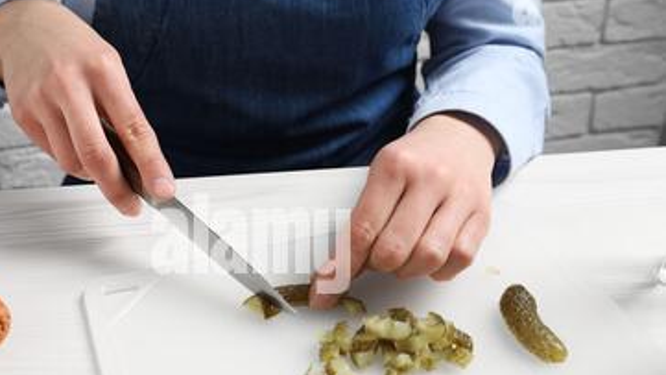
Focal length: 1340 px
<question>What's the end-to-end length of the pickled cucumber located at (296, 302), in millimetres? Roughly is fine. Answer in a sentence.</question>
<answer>The true length of the pickled cucumber located at (296, 302), not its pixel size, is 73 mm.</answer>
